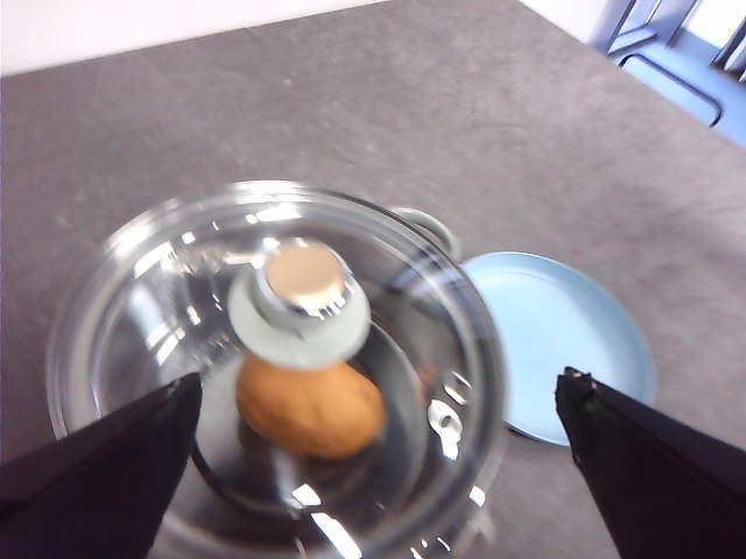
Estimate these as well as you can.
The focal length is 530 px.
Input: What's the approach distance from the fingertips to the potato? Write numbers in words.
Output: fifteen centimetres
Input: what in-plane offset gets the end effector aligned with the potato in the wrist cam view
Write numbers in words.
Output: left four centimetres; down eleven centimetres
